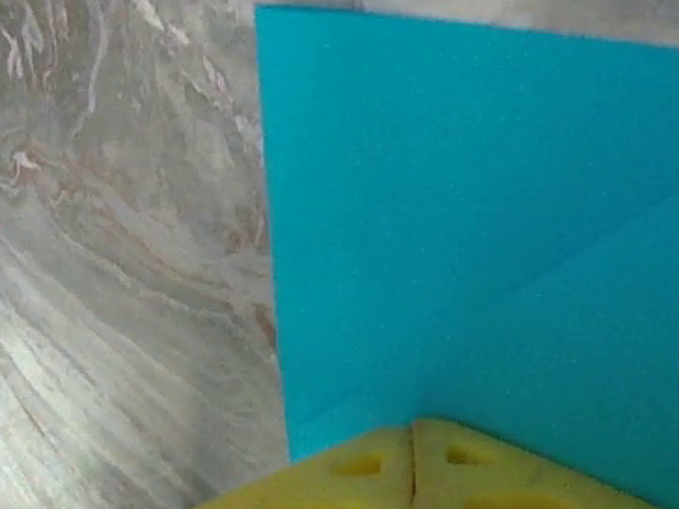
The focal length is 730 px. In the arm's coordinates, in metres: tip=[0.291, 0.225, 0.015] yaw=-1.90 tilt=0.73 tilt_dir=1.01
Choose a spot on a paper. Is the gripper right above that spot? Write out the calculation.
Paper: pixel (554, 202)
Going straight down, the gripper lands at: (422, 454)
Offset right in the picture: about 0.020 m
Offset up in the picture: about 0.038 m
Picture right, in the arm's axes = (cos(yaw), sin(yaw)) = (cos(-1.90), sin(-1.90)) = (-0.323, -0.946)
Picture up, in the arm's axes = (-sin(yaw), cos(yaw)) = (0.946, -0.323)
Move = offset right * picture right + offset up * picture up = 0.020 * (-0.323, -0.946) + 0.038 * (0.946, -0.323) = (0.029, -0.031) m
Target = tip + move = (0.291, 0.225) + (0.029, -0.031) = (0.320, 0.194) m
Length of the move = sqrt(0.029^2 + (-0.031)^2) = 0.042 m
Lined up (within 0.02 m)? 0.042 >= 0.02, so no
